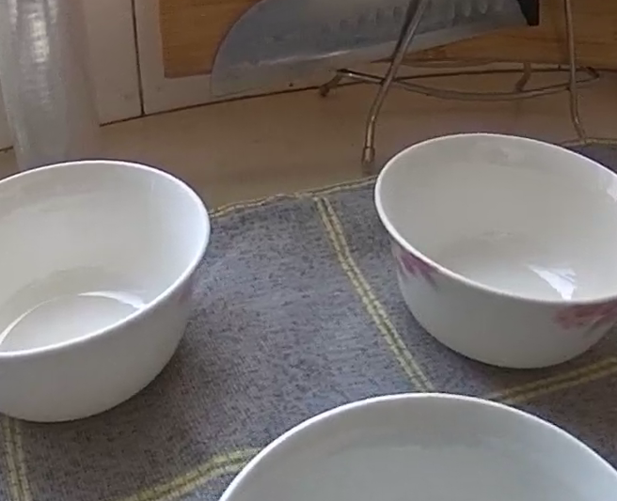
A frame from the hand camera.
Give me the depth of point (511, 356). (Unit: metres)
about 0.238m
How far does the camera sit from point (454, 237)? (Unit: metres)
about 0.293m
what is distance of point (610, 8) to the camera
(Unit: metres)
about 0.392m
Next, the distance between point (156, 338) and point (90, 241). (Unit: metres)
about 0.076m
